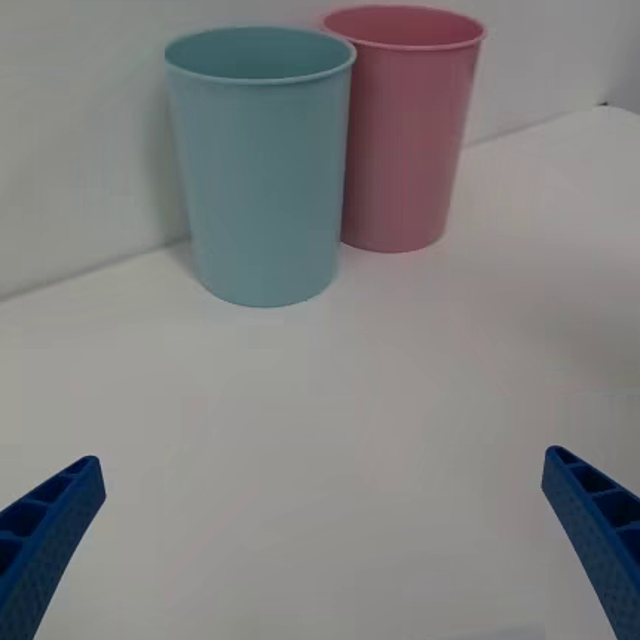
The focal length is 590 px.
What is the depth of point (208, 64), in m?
0.530
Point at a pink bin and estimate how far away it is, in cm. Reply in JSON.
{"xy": [412, 88], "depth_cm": 51.8}
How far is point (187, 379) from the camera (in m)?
0.478
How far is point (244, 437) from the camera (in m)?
0.429
